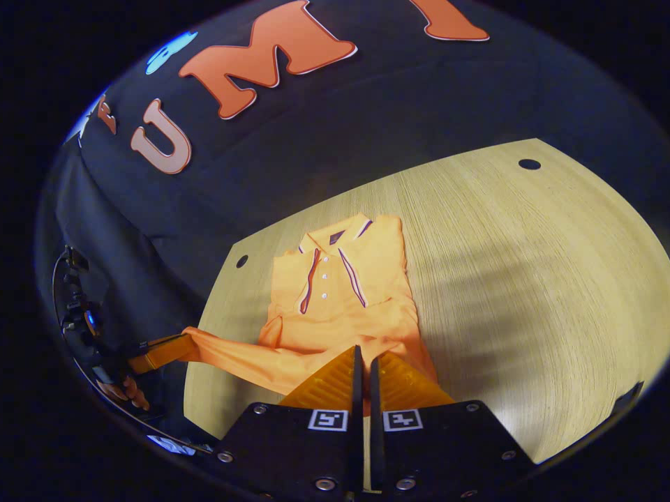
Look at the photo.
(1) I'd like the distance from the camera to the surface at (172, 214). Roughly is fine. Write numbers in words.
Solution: sixty-nine centimetres
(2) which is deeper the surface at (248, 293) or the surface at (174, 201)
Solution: the surface at (174, 201)
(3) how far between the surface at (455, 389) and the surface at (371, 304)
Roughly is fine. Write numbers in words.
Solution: seventeen centimetres
